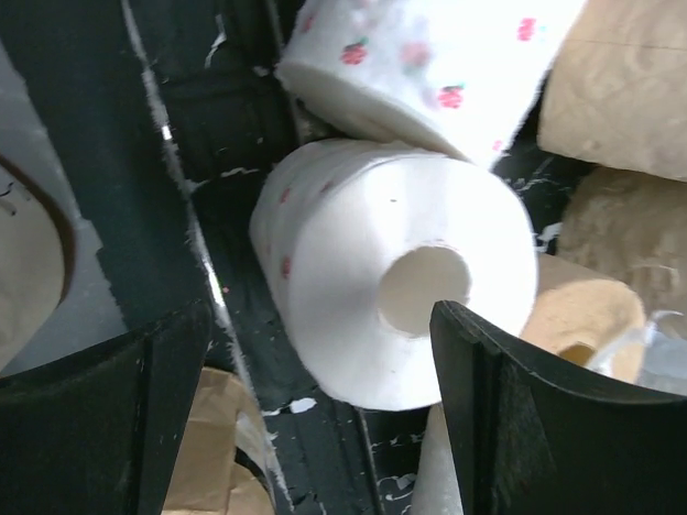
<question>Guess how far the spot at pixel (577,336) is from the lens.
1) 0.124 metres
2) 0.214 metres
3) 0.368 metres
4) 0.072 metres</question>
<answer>2</answer>
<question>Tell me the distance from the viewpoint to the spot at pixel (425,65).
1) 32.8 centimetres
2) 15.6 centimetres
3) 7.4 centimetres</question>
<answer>2</answer>
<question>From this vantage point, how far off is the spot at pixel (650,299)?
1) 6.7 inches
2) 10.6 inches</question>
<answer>2</answer>
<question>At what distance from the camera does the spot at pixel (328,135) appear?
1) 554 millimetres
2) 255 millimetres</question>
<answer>2</answer>
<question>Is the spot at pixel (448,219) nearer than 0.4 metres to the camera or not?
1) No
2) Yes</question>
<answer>2</answer>
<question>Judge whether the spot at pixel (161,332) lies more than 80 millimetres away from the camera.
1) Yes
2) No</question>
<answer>1</answer>
